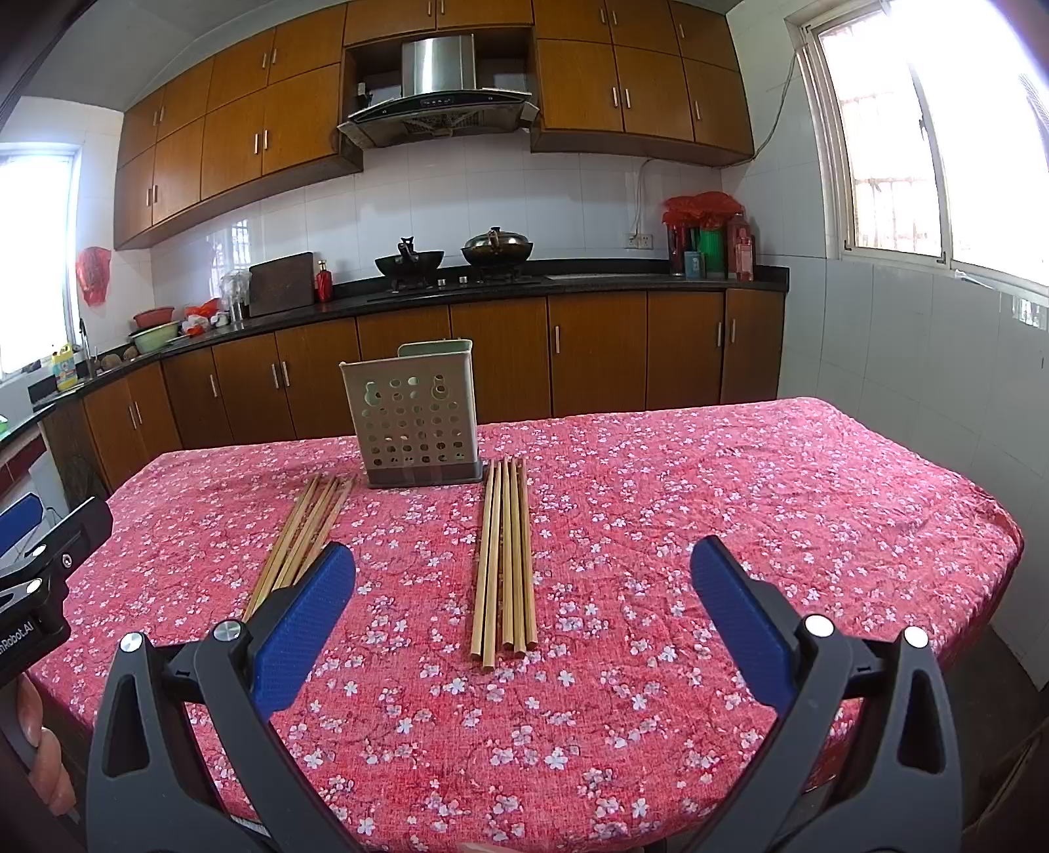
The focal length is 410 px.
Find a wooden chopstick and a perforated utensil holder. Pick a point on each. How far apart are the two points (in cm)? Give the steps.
Wooden chopstick: at (486, 520), depth ≈ 35.8 cm
Perforated utensil holder: at (413, 401), depth ≈ 39.3 cm
Gap in the image plane ≈ 13.3 cm
Depth gap = 39.3 - 35.8 = 3.5 cm
Distance = sqrt(gap in the image plane^2 + depth gap^2) = sqrt(13.3^2 + 3.5^2) = 13.8 cm
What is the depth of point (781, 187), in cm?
140.8
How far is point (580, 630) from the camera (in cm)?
24.1
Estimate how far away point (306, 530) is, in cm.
34.4
